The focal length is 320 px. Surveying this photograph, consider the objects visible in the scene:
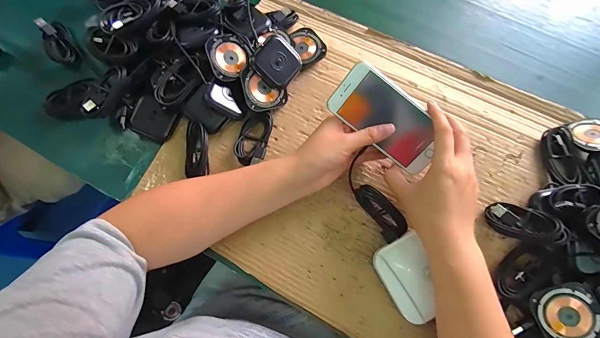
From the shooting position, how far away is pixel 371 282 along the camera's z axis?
385mm

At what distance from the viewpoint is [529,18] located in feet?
1.631

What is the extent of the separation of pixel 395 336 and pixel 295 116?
0.978ft

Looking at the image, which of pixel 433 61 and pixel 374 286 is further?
pixel 433 61

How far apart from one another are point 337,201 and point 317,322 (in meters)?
0.173

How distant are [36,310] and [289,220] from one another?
251 mm

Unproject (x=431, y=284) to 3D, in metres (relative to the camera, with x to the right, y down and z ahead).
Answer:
(0.144, 0.127, 0.350)

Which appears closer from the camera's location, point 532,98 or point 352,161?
point 352,161

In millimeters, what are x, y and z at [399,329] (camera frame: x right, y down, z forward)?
(114, 183, 365)

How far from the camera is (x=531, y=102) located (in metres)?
0.442

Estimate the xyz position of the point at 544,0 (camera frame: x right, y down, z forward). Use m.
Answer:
(0.380, -0.263, 0.498)

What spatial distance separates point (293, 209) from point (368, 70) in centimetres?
18.9

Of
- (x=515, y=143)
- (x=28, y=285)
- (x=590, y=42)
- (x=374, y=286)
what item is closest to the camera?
(x=28, y=285)

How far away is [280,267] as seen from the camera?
0.390 m

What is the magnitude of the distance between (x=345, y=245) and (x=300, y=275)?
0.067 metres

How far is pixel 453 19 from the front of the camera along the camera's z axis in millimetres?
542

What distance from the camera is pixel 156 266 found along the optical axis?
1.185ft

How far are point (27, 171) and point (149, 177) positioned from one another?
1.160 ft

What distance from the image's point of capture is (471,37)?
529 mm

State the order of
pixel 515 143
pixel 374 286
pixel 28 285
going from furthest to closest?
pixel 515 143, pixel 374 286, pixel 28 285

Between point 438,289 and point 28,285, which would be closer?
point 28,285

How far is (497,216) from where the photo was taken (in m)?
0.386

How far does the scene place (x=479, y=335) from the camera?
1.026 ft
